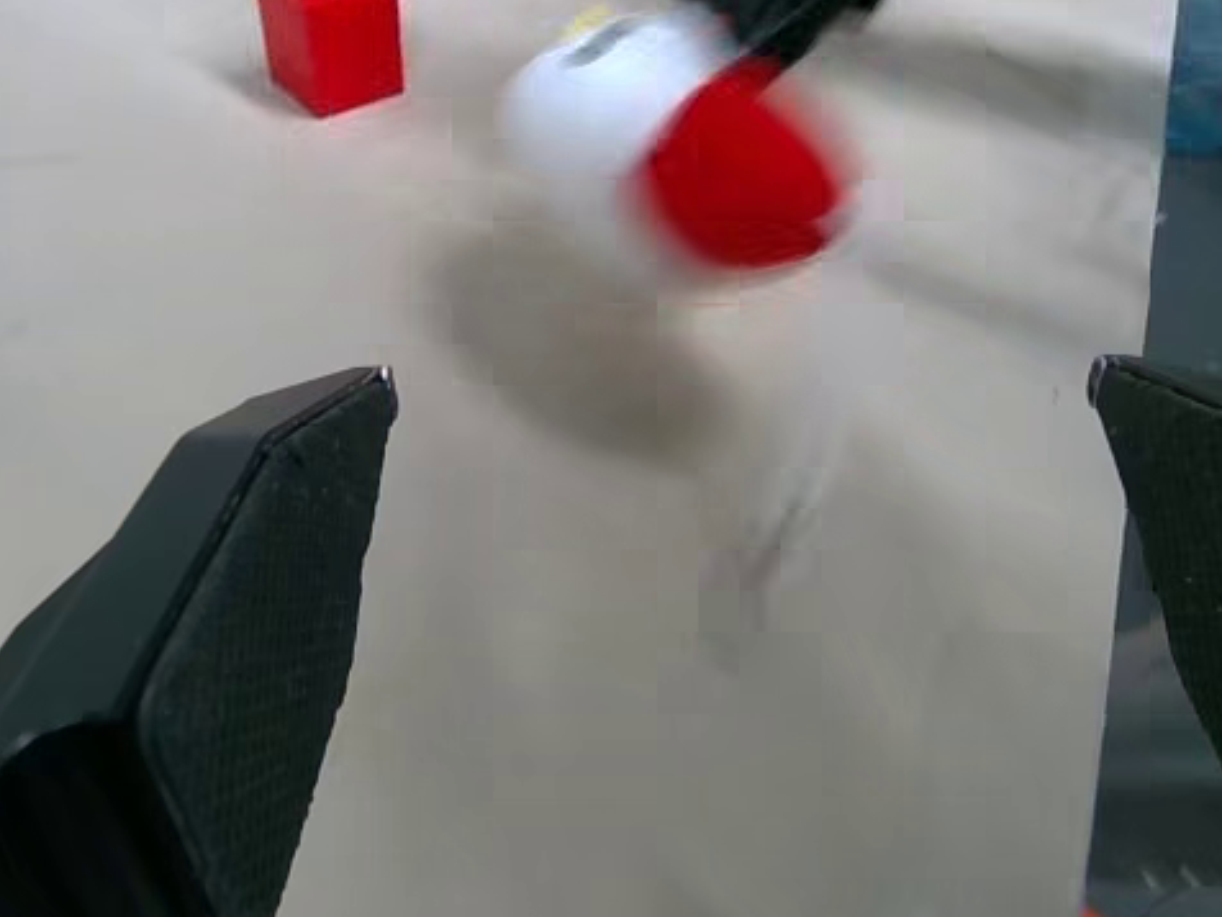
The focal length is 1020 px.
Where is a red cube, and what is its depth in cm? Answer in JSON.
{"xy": [329, 8], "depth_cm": 29.2}
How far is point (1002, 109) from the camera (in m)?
0.368
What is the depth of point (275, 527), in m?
0.073
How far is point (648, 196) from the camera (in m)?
0.194
